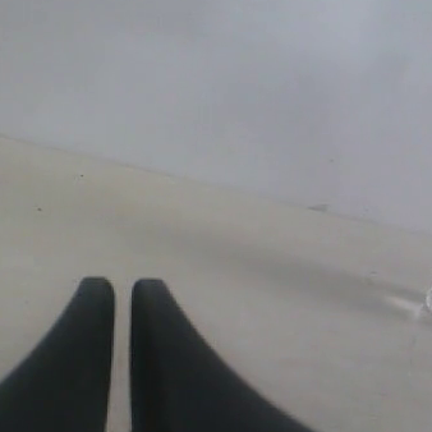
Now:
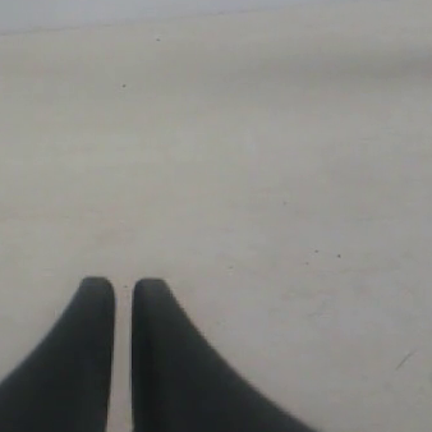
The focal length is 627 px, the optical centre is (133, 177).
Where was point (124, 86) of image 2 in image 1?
[39, 210]
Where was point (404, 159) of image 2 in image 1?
[268, 361]
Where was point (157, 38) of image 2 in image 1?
[82, 174]
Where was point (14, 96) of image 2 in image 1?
out of view
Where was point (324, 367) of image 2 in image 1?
out of view
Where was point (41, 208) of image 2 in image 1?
out of view
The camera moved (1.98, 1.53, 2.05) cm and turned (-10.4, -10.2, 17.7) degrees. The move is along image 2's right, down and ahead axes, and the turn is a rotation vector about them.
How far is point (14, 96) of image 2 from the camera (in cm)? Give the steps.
Same point in image 1: out of view, so can't triangulate
Depth by eye ≈ 54.4 cm
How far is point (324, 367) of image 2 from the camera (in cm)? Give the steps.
Same point in image 1: out of view, so can't triangulate
Depth by eye ≈ 29.1 cm
